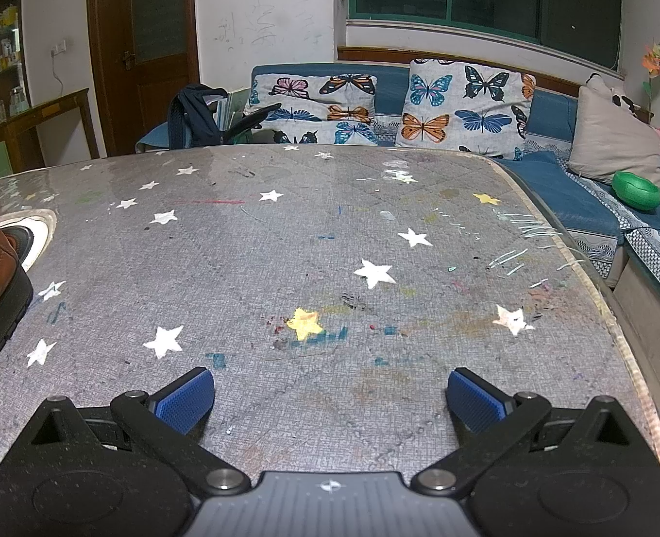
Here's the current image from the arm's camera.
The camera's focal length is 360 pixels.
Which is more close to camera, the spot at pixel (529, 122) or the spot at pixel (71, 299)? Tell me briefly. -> The spot at pixel (71, 299), I think.
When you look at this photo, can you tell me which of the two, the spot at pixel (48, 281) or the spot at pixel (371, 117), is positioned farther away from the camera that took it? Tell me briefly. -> The spot at pixel (371, 117), I'd say.
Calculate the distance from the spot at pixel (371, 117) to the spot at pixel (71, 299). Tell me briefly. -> Roughly 1.6 metres.
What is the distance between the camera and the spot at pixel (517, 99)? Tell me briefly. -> Close to 1.3 metres.
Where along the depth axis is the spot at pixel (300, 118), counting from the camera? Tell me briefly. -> Around 1.5 metres.
